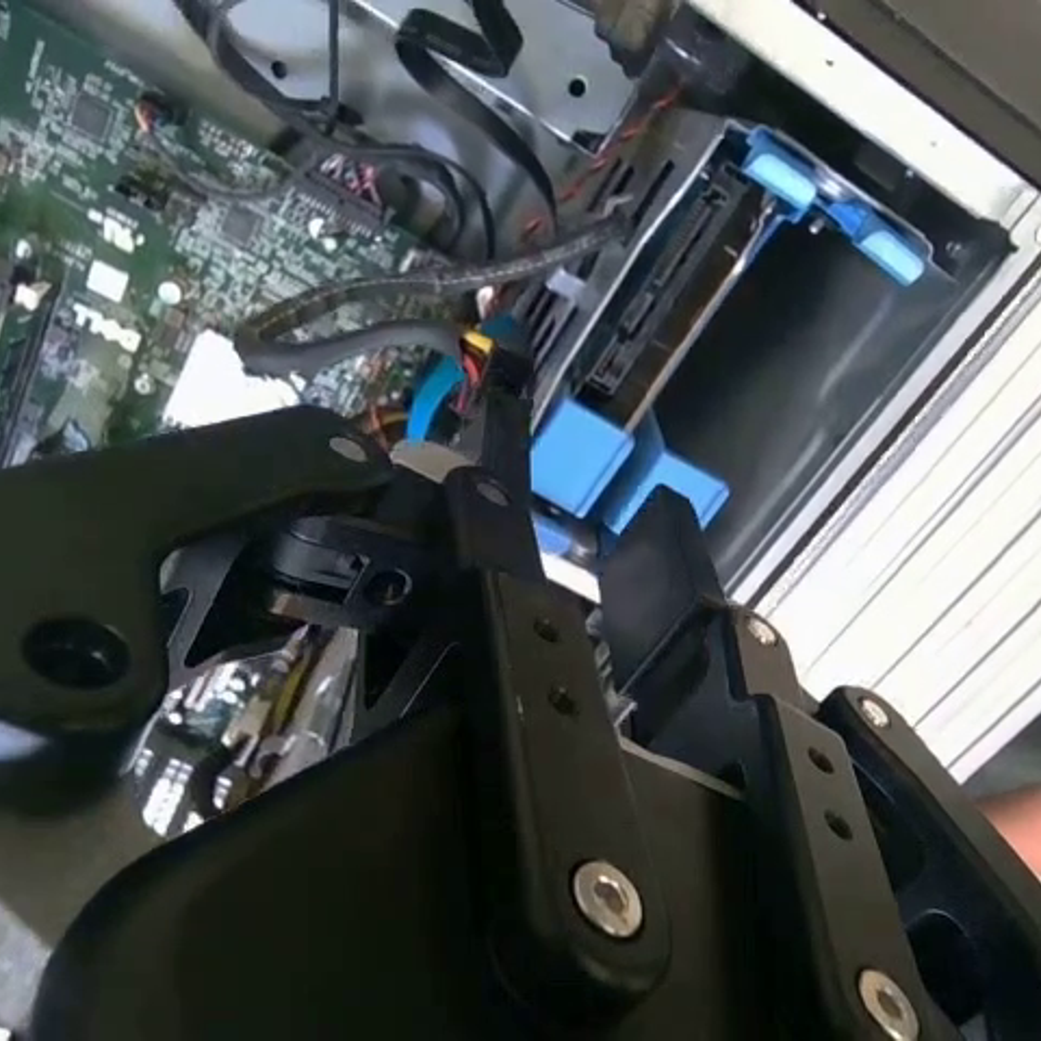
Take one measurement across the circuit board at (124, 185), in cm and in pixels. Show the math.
True size ≈ 13.2 cm
Endpoints: (100, 50), (166, 410)
Apparent size = √((166 − 100)² + (410 − 50)²) = 366 px
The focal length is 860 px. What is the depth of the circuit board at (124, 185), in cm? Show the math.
Distance from the camera = focal length × true size / apparent size = 860 × 13.2 / 366 = 31.0 cm
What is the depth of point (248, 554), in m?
0.101
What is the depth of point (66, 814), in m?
0.064
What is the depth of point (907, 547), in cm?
41.7
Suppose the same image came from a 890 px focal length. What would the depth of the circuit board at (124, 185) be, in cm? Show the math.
Distance from the camera = focal length × true size / apparent size = 890 × 13.2 / 366 = 32.1 cm
